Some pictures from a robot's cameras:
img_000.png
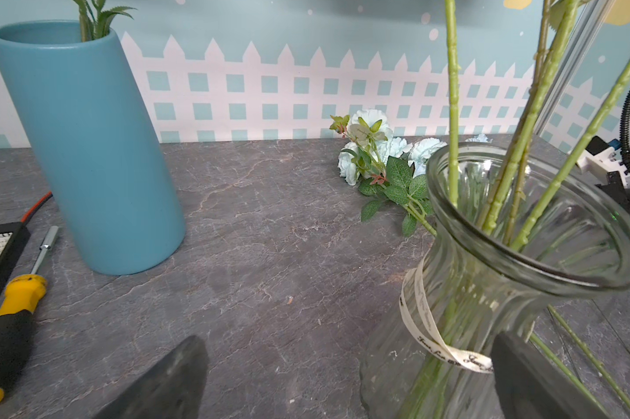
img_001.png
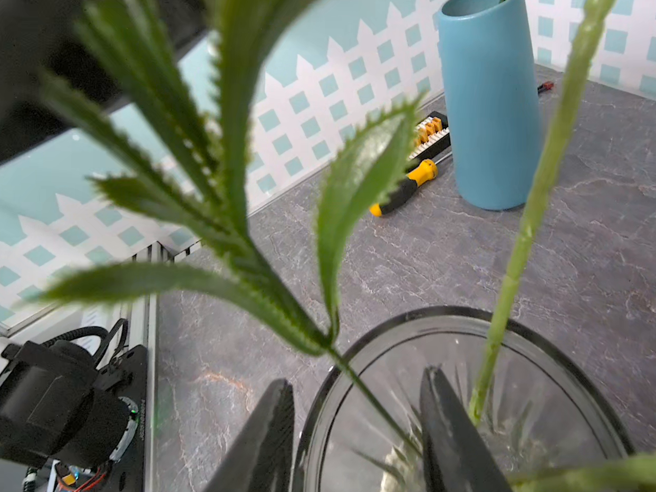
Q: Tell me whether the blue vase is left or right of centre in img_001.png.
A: Right.
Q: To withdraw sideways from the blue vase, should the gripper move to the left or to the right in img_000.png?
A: Right.
